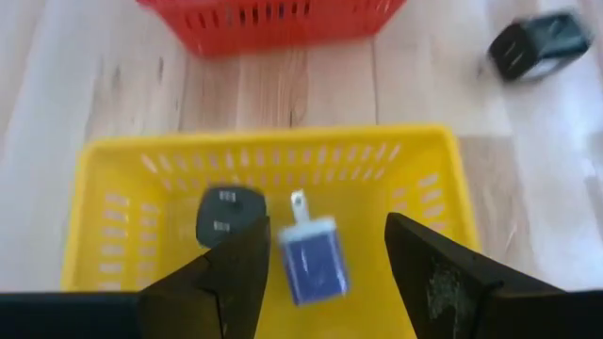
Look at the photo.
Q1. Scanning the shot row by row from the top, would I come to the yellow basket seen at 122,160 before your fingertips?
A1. yes

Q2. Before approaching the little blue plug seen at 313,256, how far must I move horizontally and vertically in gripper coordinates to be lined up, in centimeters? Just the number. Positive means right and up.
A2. (-0.6, -2.6)

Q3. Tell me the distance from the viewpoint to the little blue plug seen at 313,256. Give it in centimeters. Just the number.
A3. 13.6

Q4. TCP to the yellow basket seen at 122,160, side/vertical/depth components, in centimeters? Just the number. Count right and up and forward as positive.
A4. (-8.6, 1.7, 2.4)

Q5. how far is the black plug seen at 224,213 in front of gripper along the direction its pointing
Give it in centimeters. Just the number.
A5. 2.1

